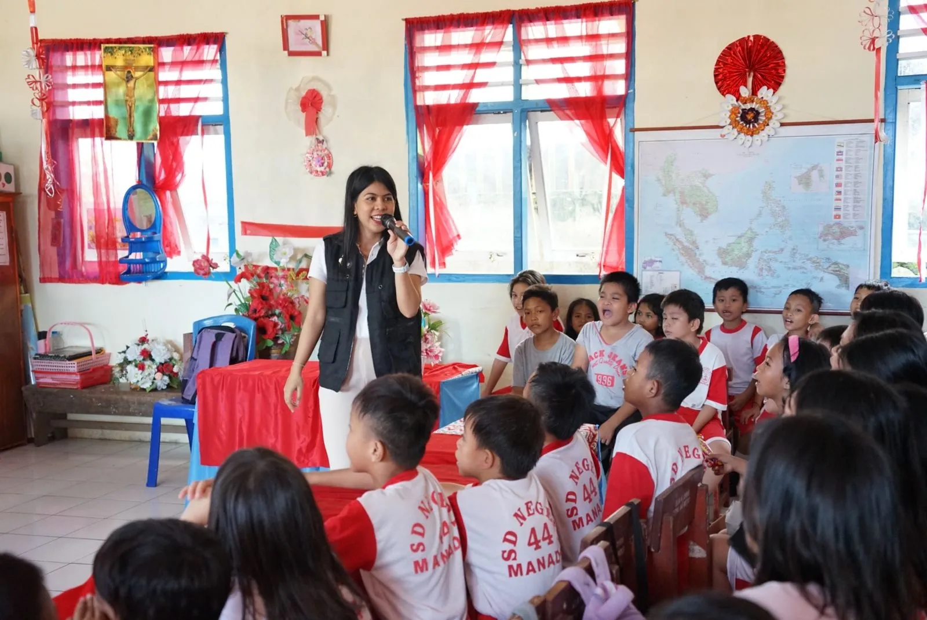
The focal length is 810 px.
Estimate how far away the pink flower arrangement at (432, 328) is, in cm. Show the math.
Edge pixels: (432, 301), (433, 364)
True size: about 37.9 cm
Size in pixels = sqrt((433 - 432)^2 + (364 - 301)^2) = 63 px
Depth = focal length * true size / size in pixels = 810 * 37.9 / 63 = 487.3 cm
